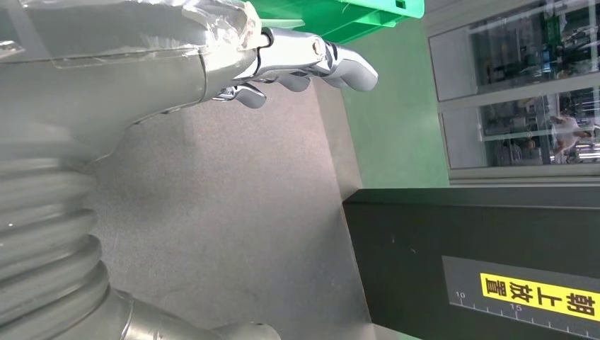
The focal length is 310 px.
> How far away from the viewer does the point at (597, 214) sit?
18.0 cm.
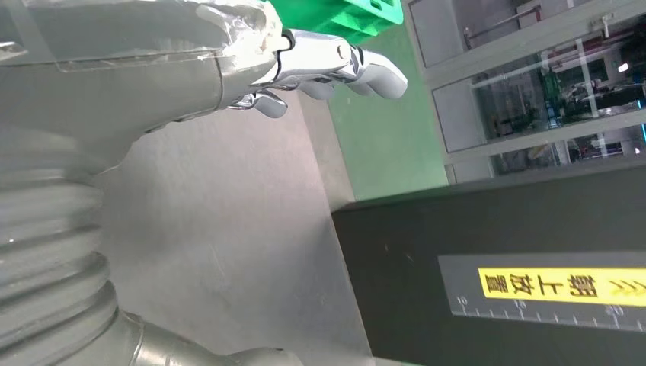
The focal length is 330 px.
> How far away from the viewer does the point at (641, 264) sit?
17.7 cm.
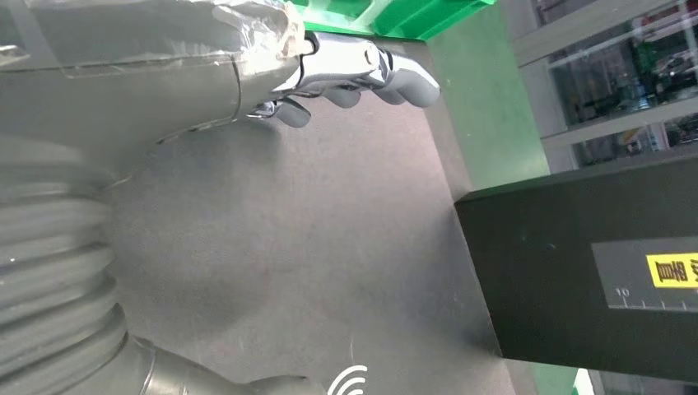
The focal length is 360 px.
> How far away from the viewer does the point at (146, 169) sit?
13.8 cm.
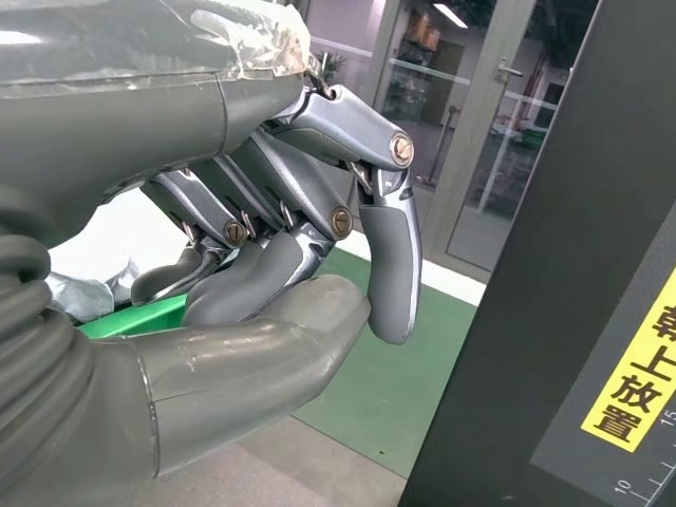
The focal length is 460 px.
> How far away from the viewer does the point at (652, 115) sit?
14.5 cm.
